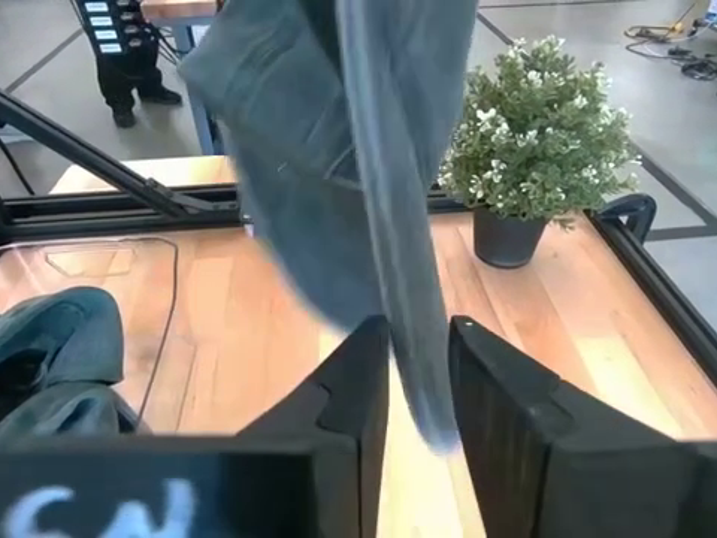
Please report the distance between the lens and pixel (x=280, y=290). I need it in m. Its depth is about 0.513 m.
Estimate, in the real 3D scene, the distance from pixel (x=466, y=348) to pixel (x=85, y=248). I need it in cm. Just about 60.2 cm.
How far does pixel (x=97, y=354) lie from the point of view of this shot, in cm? Close to 24.6 cm.
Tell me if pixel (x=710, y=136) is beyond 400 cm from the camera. no
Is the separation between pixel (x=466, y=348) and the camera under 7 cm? no
